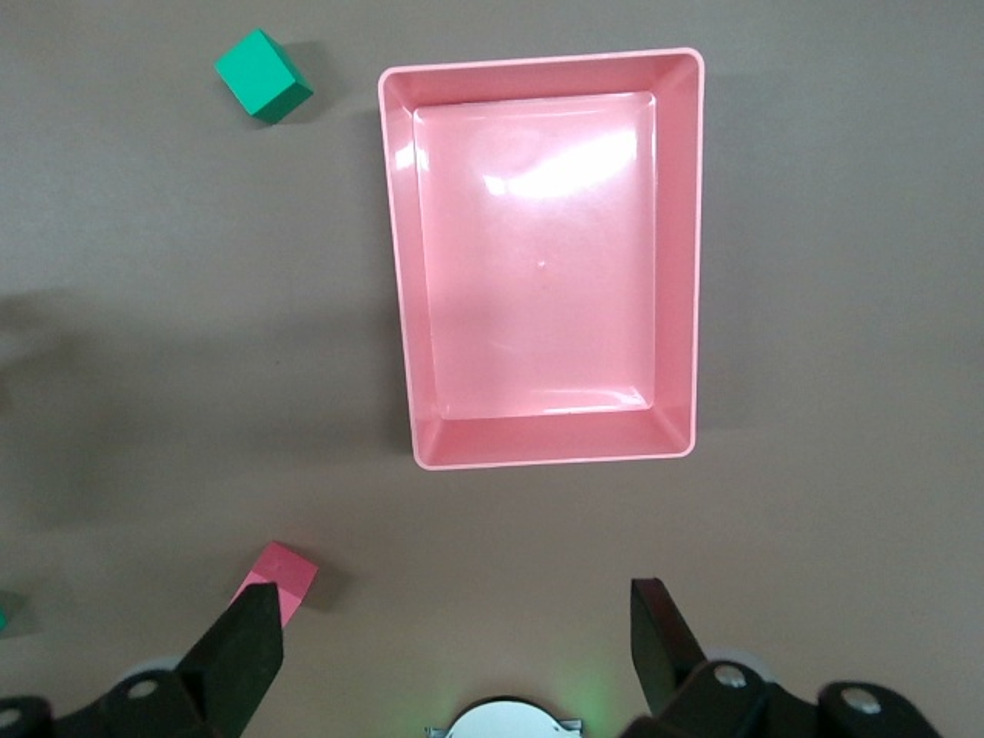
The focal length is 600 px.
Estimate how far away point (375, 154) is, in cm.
54.2
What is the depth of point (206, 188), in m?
0.55
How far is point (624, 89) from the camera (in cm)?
51.6
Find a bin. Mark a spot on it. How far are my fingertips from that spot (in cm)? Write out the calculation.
Where the fingertips would meet: pixel (456, 588), depth ≈ 16.4 cm
Bin: pixel (405, 277), depth ≈ 49.1 cm
Forward = object depth − fingertip depth = 49.1 − 16.4 = 32.7 cm
Right of the fingertips ≈ -6.4 cm
Down from the fingertips ≈ -13.7 cm
Straight-line distance = √(forward² + right² + down²) = √(32.7² + (-6.4)² + (-13.7)²) = 36.0 cm
